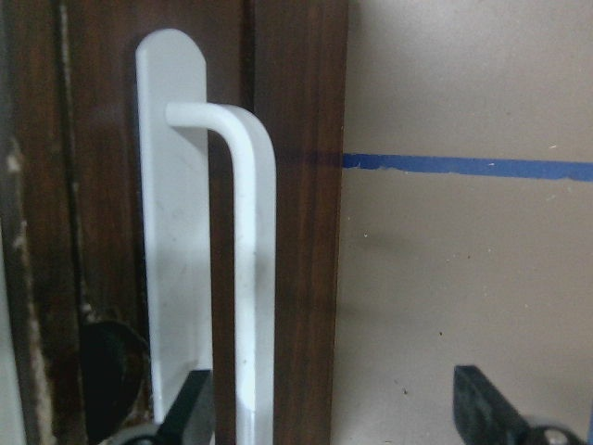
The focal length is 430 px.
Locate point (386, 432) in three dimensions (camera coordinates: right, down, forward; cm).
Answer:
(6.0, 15.0, 30.1)

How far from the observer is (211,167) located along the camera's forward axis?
0.153 meters

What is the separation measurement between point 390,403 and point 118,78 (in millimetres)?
269

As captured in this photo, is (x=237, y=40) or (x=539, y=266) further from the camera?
(x=539, y=266)

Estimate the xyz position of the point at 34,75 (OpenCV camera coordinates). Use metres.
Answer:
(-0.062, -0.033, 0.098)

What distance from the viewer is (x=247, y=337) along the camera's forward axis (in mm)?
132

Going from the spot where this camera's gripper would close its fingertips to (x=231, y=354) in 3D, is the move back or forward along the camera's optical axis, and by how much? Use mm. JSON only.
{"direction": "forward", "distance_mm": 20}

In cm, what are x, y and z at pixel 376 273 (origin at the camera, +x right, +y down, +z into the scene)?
(5.0, 3.6, 28.6)

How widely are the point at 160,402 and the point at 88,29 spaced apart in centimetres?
11.5

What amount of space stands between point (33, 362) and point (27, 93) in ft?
0.217

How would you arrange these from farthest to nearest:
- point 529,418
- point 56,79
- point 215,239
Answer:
point 529,418 > point 215,239 > point 56,79

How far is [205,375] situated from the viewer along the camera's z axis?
14.1 cm

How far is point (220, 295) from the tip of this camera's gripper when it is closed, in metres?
0.054

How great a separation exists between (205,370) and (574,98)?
221mm

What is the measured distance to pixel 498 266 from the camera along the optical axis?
251mm

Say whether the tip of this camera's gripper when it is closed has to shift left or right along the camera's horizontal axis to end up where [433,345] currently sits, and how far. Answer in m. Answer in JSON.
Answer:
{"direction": "right", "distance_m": 0.074}

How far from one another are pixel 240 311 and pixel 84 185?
2.21 inches

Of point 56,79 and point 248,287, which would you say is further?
point 248,287

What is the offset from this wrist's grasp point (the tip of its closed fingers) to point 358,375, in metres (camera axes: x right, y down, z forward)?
(0.029, 0.051, 0.145)

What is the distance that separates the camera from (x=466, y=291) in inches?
10.30

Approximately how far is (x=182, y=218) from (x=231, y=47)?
0.068 m

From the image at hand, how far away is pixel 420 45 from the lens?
0.822 ft

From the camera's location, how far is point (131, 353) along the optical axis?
135 mm

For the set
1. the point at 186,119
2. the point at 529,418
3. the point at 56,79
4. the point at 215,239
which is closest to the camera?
the point at 56,79

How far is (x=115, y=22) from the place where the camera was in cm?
11.5

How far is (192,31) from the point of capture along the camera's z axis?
0.141 meters
